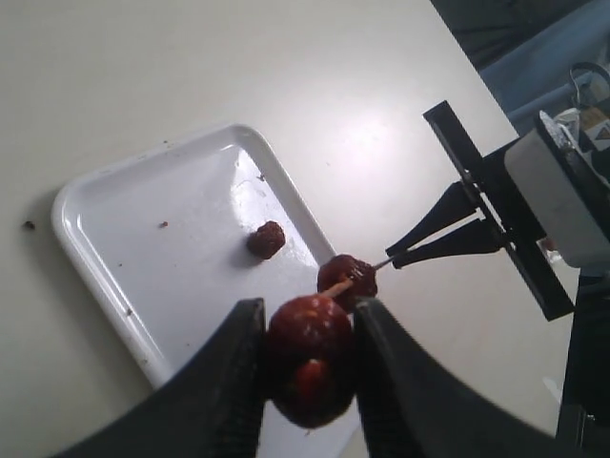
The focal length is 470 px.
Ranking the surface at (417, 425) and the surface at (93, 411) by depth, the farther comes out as the surface at (93, 411).
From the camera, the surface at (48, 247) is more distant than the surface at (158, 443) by 9 inches.
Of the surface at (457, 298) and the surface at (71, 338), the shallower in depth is the surface at (71, 338).
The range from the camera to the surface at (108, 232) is 12 inches.
